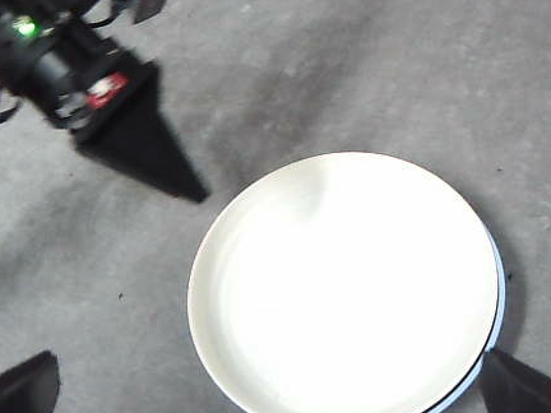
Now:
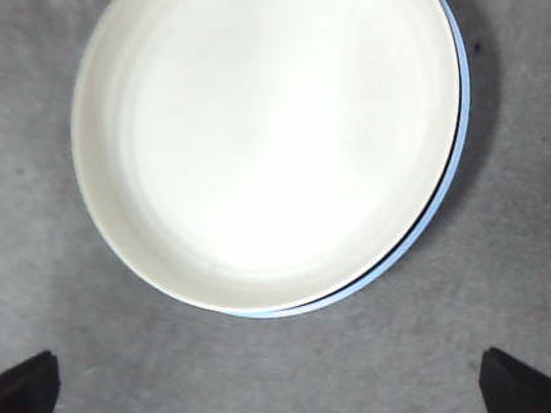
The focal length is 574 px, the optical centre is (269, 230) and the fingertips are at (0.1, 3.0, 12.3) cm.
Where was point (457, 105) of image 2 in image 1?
[495, 304]
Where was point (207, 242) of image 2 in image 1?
[273, 378]
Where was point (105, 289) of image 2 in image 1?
[170, 405]
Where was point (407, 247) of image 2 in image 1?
[443, 409]
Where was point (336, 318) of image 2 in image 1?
out of view
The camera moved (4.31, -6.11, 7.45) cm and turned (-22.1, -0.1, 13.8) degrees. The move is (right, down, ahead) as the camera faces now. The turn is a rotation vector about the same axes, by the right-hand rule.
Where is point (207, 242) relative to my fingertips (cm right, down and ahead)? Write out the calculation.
Match in image 1: (273, 378)
Lens distortion: small
Corrected for the turn = (273, 378) rotated by (22.1, 0.1, -13.8) degrees = (282, 150)
Parallax in y = 150 - 242 = -92 px
Pixels from centre = 150 - 230 = -80 px
Depth = (focal length * move down - pixels from centre * move ahead) / parallax = (574 * (-6.11) - (-80) * 7.45) / (-92) = (-3507.14 - (-596)) / (-92) = -2911.14 / (-92) = 31.6 cm
Right of the camera = (x - centre x) * depth / focal length = (207 - 269) * 31.6 / 574 = -3.4 cm
Down from the camera = (y - centre y) * depth / focal length = (242 - 230) * 31.6 / 574 = 0.7 cm
From the fingertips = (right, down, depth) - fingertips = (-3.4, 0.7, 31.6) - (0.1, 3.0, 12.3) = (-3.5, -2.3, 19.3) cm
If I closed now, would that point be between the fingertips? no
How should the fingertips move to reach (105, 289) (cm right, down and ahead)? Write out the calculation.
Match in image 1: (170, 405)
Lens distortion: small
Corrected for the turn = (170, 405) rotated by (22.1, 0.1, -13.8) degrees = (192, 198)
Parallax in y = 198 - 289 = -91 px
Pixels from centre = 198 - 230 = -32 px
Depth = (focal length * move down - pixels from centre * move ahead) / parallax = (574 * (-6.11) - (-32) * 7.45) / (-91) = (-3507.14 - (-238.4)) / (-91) = -3268.74 / (-91) = 35.9 cm
Right of the camera = (x - centre x) * depth / focal length = (105 - 269) * 35.9 / 574 = -10.3 cm
Down from the camera = (y - centre y) * depth / focal length = (289 - 230) * 35.9 / 574 = 3.7 cm
From the fingertips = (right, down, depth) - fingertips = (-10.3, 3.7, 35.9) - (0.1, 3.0, 12.3) = (-10.4, 0.7, 23.6) cm
If I closed now, would that point be between the fingertips? no
